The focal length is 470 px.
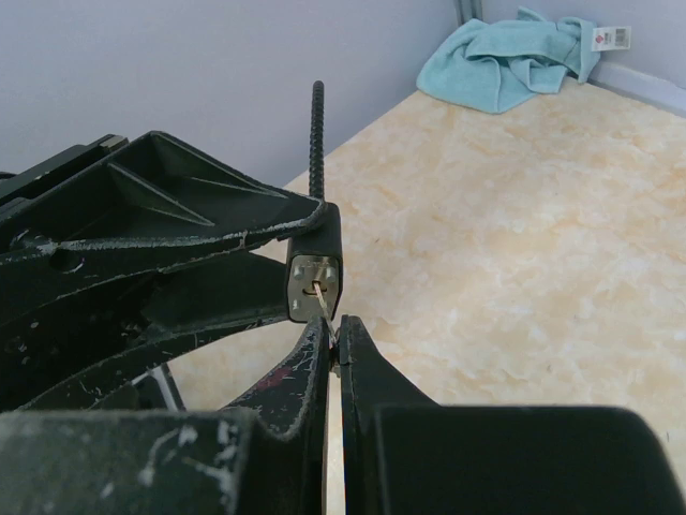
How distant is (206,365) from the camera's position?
58.7 cm

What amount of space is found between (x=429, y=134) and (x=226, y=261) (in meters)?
0.576

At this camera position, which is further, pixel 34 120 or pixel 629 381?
pixel 34 120

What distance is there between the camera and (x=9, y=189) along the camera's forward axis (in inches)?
6.25

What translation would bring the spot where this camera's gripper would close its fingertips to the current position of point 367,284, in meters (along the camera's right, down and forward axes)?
(0.031, 0.012, 0.427)

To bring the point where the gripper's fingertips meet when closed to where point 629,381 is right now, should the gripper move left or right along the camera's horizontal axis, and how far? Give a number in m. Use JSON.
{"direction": "right", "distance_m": 0.261}

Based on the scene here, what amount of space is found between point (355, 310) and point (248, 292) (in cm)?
38.7

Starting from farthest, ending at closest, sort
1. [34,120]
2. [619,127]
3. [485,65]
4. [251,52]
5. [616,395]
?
[485,65] → [251,52] → [619,127] → [34,120] → [616,395]

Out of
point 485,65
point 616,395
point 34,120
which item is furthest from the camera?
point 485,65

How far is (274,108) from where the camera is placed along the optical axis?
718 mm

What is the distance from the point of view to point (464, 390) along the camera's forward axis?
45.8cm

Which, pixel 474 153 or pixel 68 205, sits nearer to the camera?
pixel 68 205

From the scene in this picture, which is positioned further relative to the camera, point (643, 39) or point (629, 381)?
point (643, 39)

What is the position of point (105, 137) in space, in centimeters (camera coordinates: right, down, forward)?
(-9.3, -4.7, 18.4)

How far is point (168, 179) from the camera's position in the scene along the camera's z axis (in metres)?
0.181

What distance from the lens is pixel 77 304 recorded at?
17.0 centimetres

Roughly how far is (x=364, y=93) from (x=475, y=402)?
552 mm

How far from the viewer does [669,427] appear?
1.247 ft

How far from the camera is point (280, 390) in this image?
0.086 metres

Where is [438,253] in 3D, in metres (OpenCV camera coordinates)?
(0.118, -0.005, 0.567)

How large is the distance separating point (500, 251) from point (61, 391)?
47.6 centimetres

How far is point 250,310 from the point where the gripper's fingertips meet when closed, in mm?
41

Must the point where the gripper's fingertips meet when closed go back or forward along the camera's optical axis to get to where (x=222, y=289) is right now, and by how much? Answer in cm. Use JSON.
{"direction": "forward", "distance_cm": 3.2}

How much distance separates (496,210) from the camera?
0.577 meters

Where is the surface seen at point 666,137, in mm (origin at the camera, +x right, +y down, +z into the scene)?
(398, -147, 557)

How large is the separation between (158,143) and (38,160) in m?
0.514

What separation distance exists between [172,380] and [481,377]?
38.1cm
